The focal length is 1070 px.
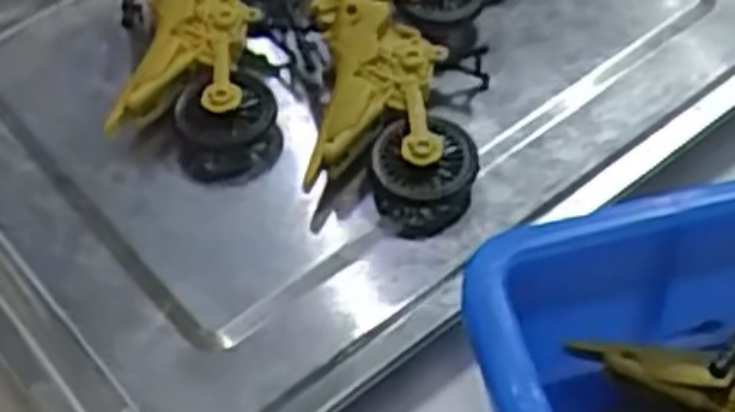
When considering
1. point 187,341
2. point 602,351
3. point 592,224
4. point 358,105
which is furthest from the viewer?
point 358,105

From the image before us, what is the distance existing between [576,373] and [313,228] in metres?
0.11

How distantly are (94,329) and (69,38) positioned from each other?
15.3 centimetres

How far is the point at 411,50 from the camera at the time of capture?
40.9cm

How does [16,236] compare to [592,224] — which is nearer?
[592,224]

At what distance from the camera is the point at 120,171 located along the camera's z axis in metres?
0.40

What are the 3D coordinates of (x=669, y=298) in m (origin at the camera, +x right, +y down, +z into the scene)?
(0.090, 0.028, 0.318)

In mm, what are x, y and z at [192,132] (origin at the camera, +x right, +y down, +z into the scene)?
(-65, -27, 399)

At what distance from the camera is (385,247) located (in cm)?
37.2

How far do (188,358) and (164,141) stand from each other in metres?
0.10

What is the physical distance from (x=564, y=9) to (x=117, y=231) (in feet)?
0.67

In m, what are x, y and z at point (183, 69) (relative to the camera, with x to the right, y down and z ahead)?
(-0.070, -0.052, 0.414)

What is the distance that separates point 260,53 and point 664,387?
0.719 ft

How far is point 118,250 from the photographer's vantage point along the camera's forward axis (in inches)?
14.96

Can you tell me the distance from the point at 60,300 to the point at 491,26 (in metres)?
0.20

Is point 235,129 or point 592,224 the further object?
point 235,129

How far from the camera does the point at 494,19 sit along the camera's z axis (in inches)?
17.41

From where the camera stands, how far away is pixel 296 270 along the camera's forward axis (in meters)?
0.38

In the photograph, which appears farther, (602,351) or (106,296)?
(106,296)

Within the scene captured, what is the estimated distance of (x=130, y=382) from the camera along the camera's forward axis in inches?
13.50

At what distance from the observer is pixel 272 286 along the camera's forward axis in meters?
0.37

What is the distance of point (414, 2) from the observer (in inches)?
16.82

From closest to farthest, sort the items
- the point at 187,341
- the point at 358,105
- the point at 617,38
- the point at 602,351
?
the point at 602,351 → the point at 187,341 → the point at 358,105 → the point at 617,38
